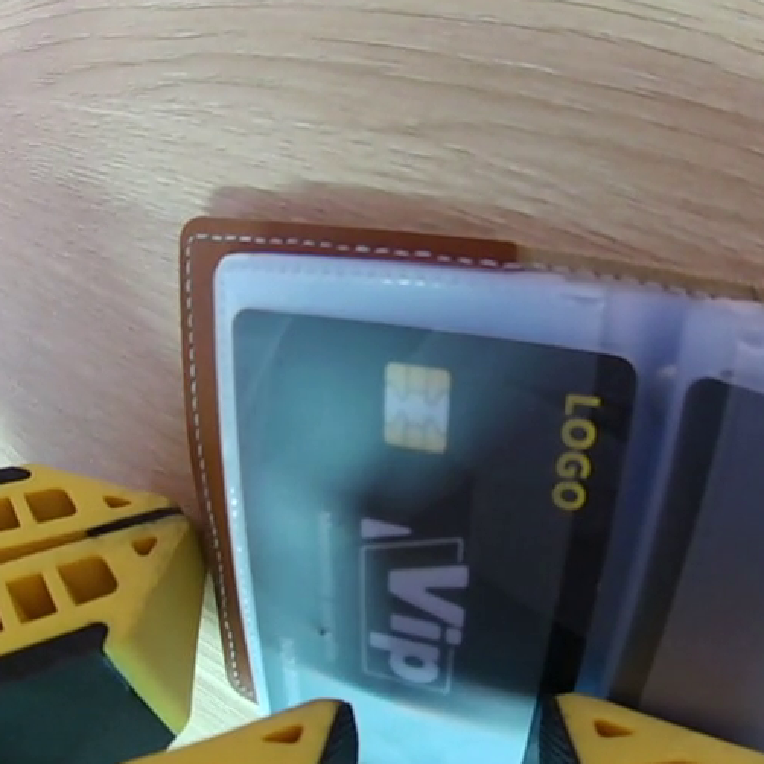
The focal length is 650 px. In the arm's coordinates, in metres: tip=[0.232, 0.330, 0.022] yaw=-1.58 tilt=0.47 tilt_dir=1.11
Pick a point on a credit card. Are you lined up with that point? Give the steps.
Credit card: at (451, 446)
Where the gripper would land: (466, 705)
Gap right in the picture ≈ -0.001 m
Gap up in the picture ≈ 0.044 m
Picture right, in the arm's axes = (cos(yaw), sin(yaw)) = (cos(-1.58), sin(-1.58)) = (-0.009, -1.000)
Picture up, in the arm's axes = (-sin(yaw), cos(yaw)) = (1.000, -0.009)
Move = gap right · picture right + gap up · picture up = -0.001 · (-0.009, -1.000) + 0.044 · (1.000, -0.009) = (0.044, 0.001) m
New position = tip + move = (0.232, 0.330) + (0.044, 0.001) = (0.276, 0.331) m
Distance to move = √(0.044² + 0.001²) = 0.044 m
Lined up (within 0.02 m)? 0.044 ≥ 0.02, so no
